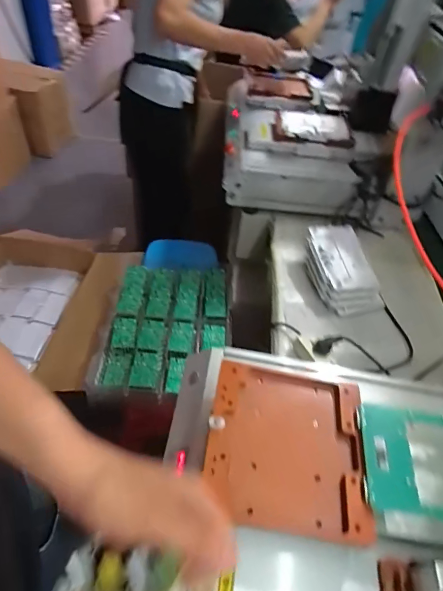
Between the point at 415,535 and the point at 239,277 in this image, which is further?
the point at 239,277

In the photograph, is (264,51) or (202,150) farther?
(202,150)

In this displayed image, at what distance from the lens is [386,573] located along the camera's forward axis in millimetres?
455

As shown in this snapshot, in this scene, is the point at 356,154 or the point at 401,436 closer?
the point at 401,436

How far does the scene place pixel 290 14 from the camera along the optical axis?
1746 millimetres

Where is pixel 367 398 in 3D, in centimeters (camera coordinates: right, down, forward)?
(23.3, 16.4, 62.2)

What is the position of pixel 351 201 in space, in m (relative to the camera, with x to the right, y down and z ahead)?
(0.358, -0.260, 1.076)

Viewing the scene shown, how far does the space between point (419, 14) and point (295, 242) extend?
0.571 metres

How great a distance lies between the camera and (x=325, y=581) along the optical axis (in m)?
0.447

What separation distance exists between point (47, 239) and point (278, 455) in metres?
1.384

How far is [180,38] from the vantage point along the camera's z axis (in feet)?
3.581

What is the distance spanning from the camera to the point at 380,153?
1.165 metres

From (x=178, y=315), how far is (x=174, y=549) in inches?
35.04

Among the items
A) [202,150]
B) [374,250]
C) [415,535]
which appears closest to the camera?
[415,535]

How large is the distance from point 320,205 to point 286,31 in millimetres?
1182

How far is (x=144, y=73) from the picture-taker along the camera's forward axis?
1.179 m

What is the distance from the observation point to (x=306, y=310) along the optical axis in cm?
92.6

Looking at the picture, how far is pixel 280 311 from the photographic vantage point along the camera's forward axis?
0.906 m

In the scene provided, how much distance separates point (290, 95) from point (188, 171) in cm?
81.9

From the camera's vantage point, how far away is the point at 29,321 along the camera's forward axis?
4.543ft

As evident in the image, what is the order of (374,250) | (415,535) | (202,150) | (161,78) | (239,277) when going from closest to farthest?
(415,535) → (374,250) → (161,78) → (239,277) → (202,150)

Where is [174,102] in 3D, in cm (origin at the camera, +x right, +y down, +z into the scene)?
(-14.7, -61.1, 123.3)

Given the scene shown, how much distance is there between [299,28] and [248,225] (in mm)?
1211
